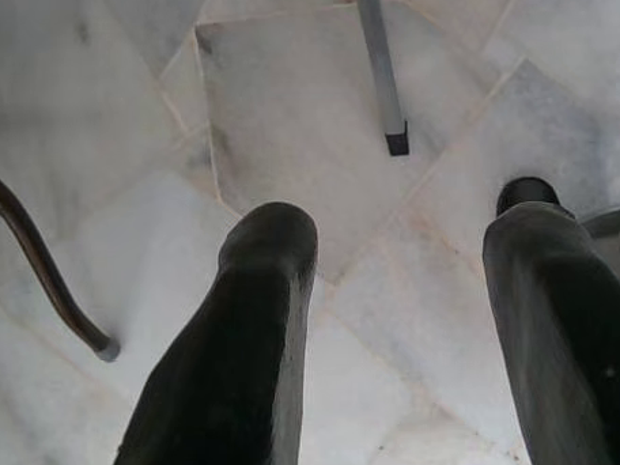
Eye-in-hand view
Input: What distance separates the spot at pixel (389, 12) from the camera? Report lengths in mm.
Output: 577 mm
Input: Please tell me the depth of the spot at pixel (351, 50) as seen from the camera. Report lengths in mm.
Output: 591 mm
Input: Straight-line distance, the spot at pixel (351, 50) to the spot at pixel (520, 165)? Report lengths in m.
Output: 0.220 m
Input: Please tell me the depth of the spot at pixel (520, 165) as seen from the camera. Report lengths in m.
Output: 0.563 m
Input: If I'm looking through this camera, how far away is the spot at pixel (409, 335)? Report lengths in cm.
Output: 61.0 cm
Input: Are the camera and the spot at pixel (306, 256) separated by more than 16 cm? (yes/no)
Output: no
